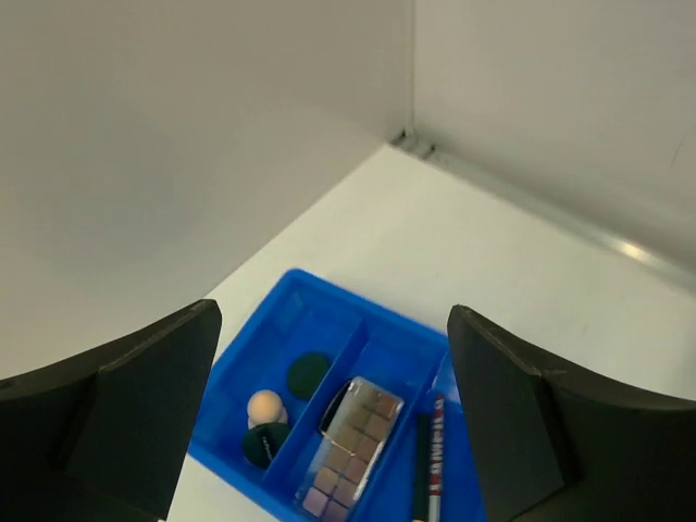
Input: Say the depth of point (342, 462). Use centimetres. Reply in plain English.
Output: Looks like 39.0 centimeters.
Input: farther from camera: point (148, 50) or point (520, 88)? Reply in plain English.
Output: My answer is point (520, 88).
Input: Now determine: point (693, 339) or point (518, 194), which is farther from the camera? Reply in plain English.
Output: Point (518, 194) is the more distant one.
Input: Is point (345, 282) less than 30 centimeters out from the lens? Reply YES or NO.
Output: NO
